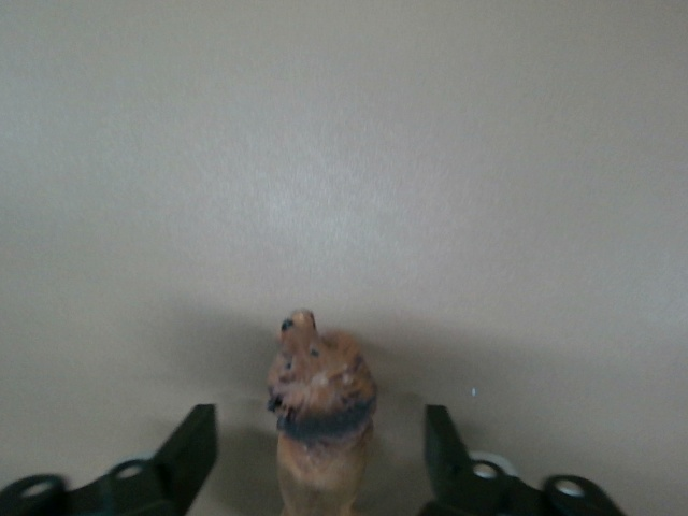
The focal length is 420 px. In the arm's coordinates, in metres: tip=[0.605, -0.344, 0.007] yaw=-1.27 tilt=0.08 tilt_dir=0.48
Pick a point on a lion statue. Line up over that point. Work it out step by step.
Lion statue: at (321, 413)
Spot straight below the gripper: (321, 420)
Error right in the picture ≈ 0.005 m
Error up in the picture ≈ 0.019 m
Picture right, in the arm's axes = (cos(yaw), sin(yaw)) = (cos(-1.27), sin(-1.27)) = (0.296, -0.955)
Picture up, in the arm's axes = (-sin(yaw), cos(yaw)) = (0.955, 0.296)
Move = error right × picture right + error up × picture up = 0.005 × (0.296, -0.955) + 0.019 × (0.955, 0.296) = (0.020, 0.001) m
New position = tip + move = (0.605, -0.344) + (0.020, 0.001) = (0.625, -0.343) m
Distance to move = √(0.020² + 0.001²) = 0.02002 m
Lined up before the move (within 0.02 m)? 0.02002 ≥ 0.02, so no
